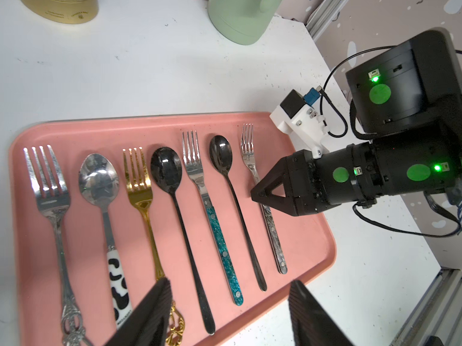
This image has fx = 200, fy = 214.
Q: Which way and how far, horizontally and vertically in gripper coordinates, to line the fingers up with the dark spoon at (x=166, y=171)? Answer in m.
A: 0.082 m left and 0.025 m down.
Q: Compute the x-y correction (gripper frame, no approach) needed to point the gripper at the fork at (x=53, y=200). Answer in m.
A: 0.183 m left and 0.029 m down.
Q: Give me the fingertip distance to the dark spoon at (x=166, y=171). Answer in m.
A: 0.186 m.
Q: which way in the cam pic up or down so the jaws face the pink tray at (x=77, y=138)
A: Up.
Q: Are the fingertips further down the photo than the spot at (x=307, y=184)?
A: Yes.
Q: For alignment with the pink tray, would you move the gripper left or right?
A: Left.
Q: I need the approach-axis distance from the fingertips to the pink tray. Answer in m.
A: 0.171 m.
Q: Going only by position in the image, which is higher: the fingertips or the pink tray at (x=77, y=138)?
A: The pink tray at (x=77, y=138).
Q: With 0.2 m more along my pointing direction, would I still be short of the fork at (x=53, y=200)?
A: No.
